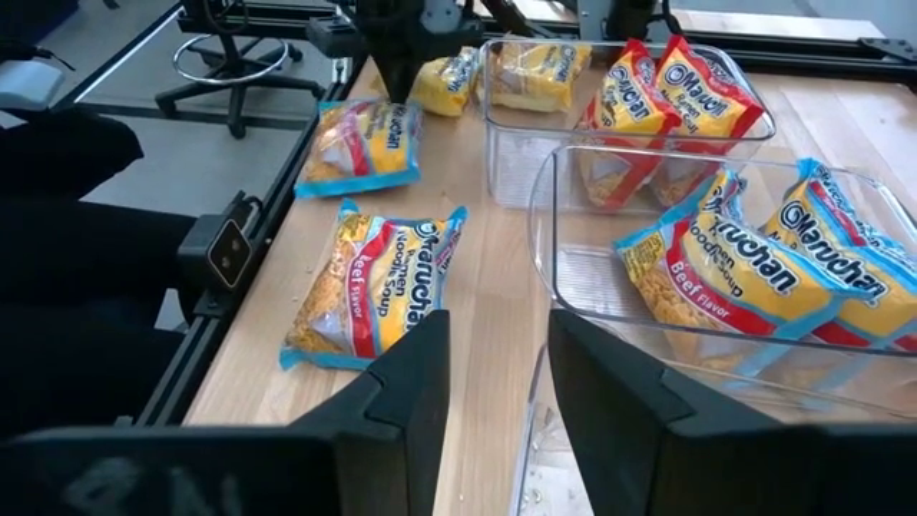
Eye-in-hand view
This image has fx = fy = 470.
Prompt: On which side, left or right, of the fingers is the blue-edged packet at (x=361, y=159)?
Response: left

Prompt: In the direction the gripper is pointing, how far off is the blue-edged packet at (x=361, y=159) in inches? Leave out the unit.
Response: 13.8

